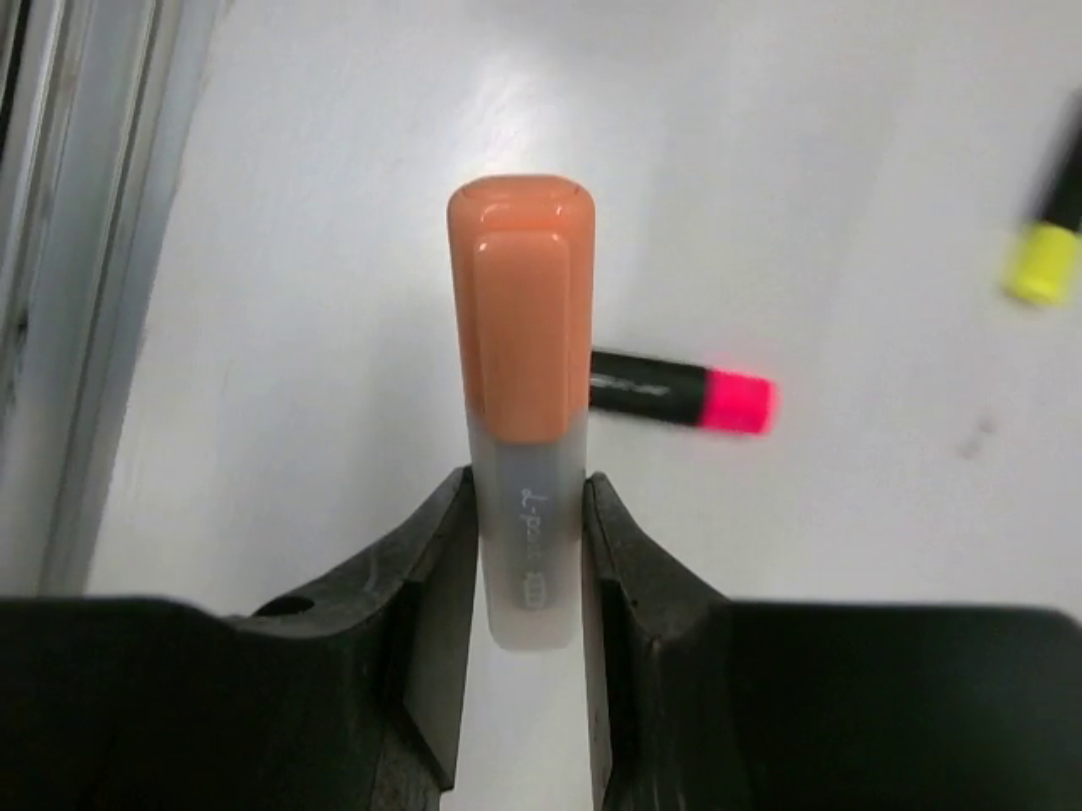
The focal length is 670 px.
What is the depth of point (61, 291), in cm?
25.7
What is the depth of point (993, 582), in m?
0.354
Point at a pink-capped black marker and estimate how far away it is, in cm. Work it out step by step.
Pixel: (673, 392)
Edges: (676, 423), (686, 364)
Apparent size = √((686 − 676)² + (423 − 364)²) = 60 px
Actual size ≈ 2.6 cm
Depth = focal length × actual size ÷ apparent size = 670 × 2.6 ÷ 60 = 29.0 cm
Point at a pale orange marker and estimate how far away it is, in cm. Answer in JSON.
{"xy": [519, 232], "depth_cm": 10.3}
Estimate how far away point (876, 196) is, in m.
0.319
